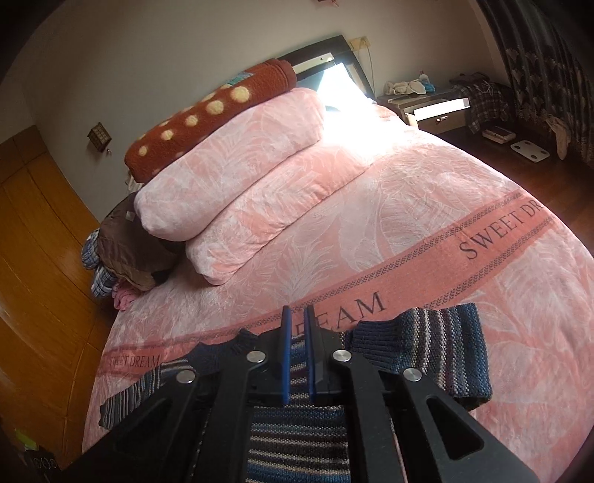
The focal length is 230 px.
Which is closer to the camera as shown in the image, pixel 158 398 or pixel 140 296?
pixel 158 398

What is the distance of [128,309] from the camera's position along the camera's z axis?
0.84 meters

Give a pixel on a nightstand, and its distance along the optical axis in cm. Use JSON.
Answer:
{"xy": [431, 108], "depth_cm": 96.2}

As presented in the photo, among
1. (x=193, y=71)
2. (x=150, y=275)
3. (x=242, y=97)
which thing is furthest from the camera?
(x=193, y=71)

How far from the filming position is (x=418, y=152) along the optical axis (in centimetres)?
61.7

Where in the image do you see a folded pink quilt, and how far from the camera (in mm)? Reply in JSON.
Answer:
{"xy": [230, 167], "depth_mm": 494}

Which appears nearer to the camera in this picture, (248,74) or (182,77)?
(248,74)

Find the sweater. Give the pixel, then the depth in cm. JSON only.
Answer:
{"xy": [297, 427], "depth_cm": 25.1}

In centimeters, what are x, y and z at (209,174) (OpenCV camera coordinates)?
(-20.0, -18.1, 47.6)

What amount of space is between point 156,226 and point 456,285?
0.63 meters

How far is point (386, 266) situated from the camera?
39.6cm

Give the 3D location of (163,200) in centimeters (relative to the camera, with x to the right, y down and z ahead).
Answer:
(-31.1, -12.2, 45.8)

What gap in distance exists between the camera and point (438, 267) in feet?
1.11

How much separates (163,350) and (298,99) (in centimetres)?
78.6

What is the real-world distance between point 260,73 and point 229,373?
0.66 m

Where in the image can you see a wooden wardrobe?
[33, 242]

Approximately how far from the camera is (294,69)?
1113 mm

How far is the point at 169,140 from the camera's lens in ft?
1.46

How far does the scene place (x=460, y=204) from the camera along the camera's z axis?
15.80 inches

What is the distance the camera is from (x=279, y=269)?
0.53 m

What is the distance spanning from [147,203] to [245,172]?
256mm
